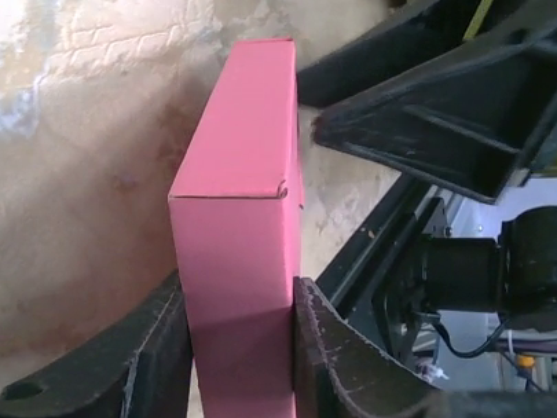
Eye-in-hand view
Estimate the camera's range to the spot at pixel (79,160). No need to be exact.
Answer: Approximately 0.17 m
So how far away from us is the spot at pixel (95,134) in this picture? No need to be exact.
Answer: Approximately 0.18 m
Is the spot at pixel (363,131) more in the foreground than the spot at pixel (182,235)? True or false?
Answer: False
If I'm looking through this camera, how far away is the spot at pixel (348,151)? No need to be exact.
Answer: Approximately 0.21 m
